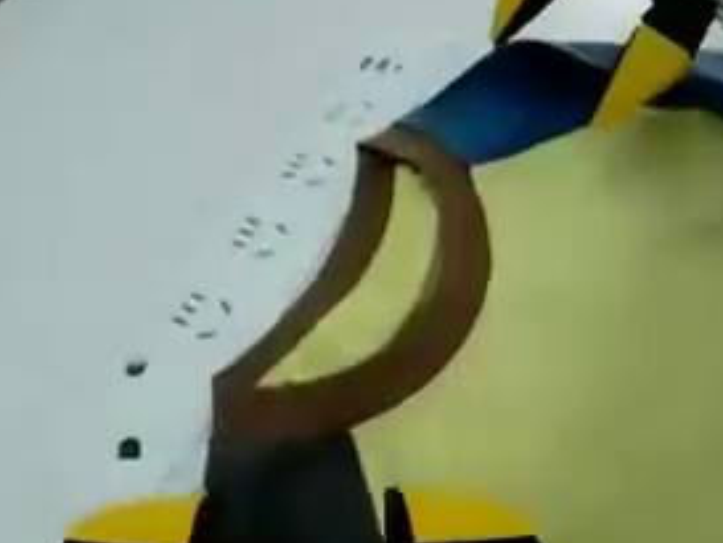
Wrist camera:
In the real scene, point (369, 441) and point (380, 327) are separated by 4 centimeters, point to point.
In the real scene, point (258, 162) and point (292, 380) are separated by 12 centimeters, point to point.
In the real scene, point (252, 133) and point (207, 464) are separated by 17 centimeters, point to point.
From the viewpoint of this photo, point (258, 162) is 26 centimeters away.
The camera sees point (369, 441) at a depth of 17 centimeters.
Point (207, 464) lies at roughly 17 centimeters from the camera.
